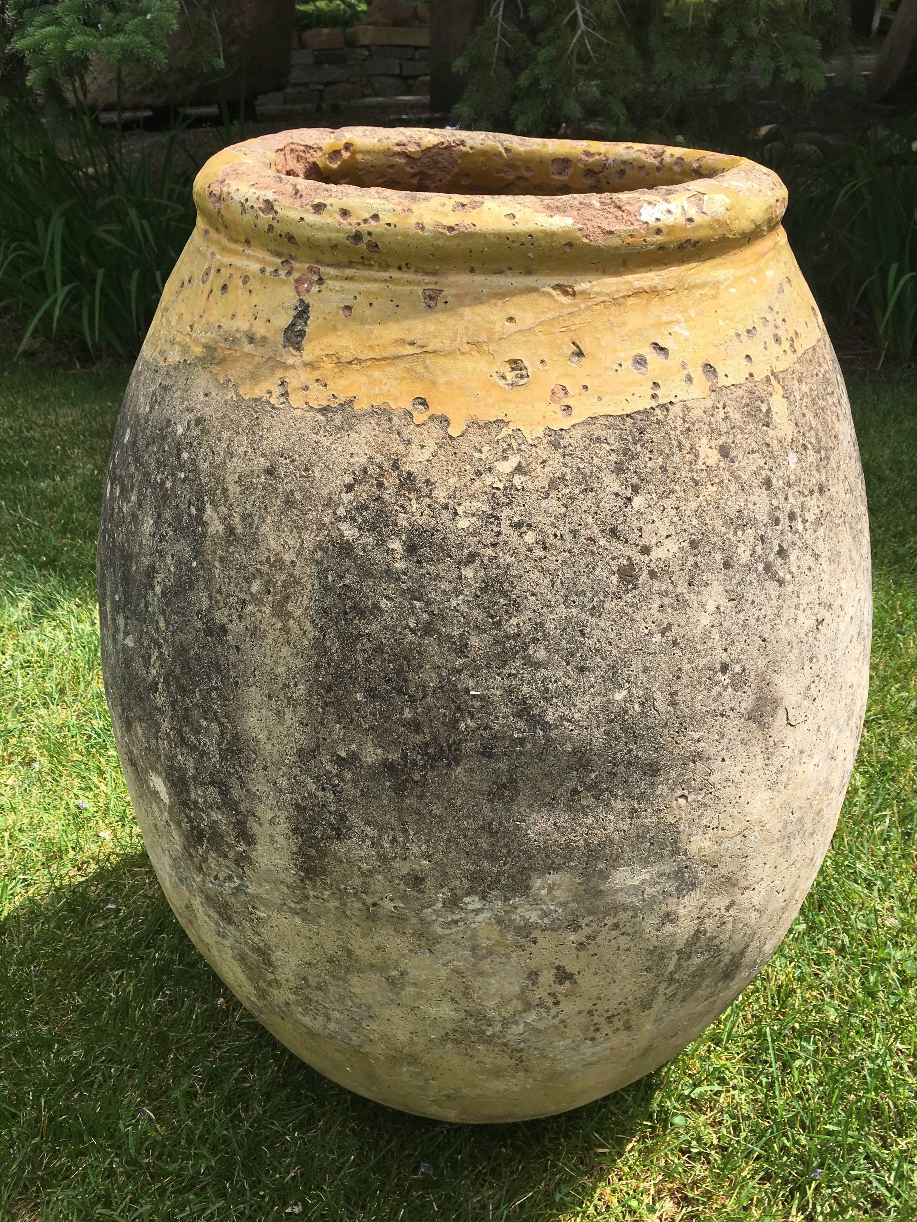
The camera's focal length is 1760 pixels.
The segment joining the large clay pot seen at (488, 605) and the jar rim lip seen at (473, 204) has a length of 1.0 feet.
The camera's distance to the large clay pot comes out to 4.3 feet.
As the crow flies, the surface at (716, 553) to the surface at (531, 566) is 0.5 feet.
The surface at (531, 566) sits 4.3 feet from the camera.
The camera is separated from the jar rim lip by 4.3 feet.
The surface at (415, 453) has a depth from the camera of 4.3 feet.
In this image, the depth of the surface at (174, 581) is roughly 4.6 feet.
